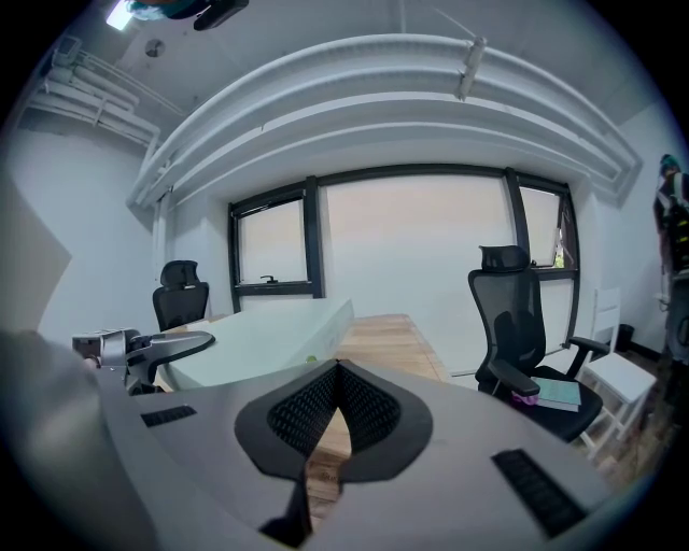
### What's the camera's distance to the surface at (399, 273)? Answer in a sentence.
The camera sees the surface at (399, 273) at a depth of 117.2 cm.

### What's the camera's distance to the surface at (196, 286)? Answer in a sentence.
The camera sees the surface at (196, 286) at a depth of 97.1 cm.

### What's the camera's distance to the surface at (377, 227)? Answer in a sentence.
The camera sees the surface at (377, 227) at a depth of 119.0 cm.

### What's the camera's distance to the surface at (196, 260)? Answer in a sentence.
The camera sees the surface at (196, 260) at a depth of 121.1 cm.

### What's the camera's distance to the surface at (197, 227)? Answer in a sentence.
The camera sees the surface at (197, 227) at a depth of 119.6 cm.

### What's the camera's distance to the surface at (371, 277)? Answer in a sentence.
The camera sees the surface at (371, 277) at a depth of 121.6 cm.

